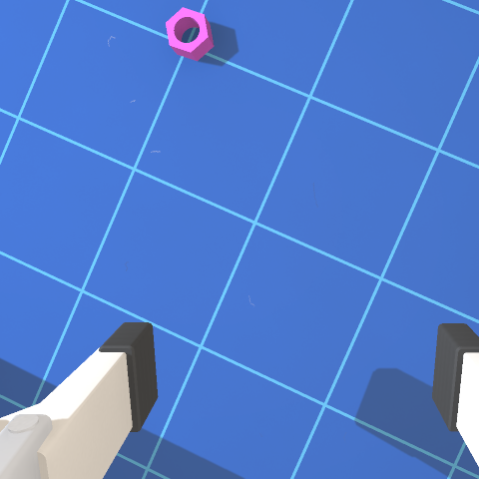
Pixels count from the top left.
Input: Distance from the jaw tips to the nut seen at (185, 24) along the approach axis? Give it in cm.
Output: Looks like 7.8 cm.
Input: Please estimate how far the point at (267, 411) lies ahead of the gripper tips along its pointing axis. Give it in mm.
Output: The point at (267, 411): 42 mm.
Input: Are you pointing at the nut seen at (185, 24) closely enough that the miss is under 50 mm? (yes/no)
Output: No.
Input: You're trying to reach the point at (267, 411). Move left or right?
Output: I'm going with left.
